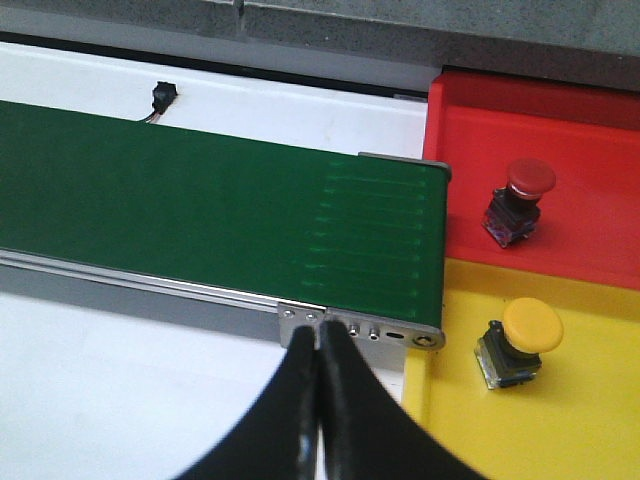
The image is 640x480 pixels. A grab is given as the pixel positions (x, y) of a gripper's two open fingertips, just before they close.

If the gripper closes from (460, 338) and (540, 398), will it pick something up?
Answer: No

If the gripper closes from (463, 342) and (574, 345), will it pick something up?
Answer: Yes

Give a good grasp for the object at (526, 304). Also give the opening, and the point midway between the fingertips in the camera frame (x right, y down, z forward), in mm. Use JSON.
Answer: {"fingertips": [[481, 314], [559, 372]], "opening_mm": 60, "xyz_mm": [139, 78, 342]}

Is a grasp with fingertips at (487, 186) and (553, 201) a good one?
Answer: Yes

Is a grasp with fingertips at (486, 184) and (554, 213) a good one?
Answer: Yes

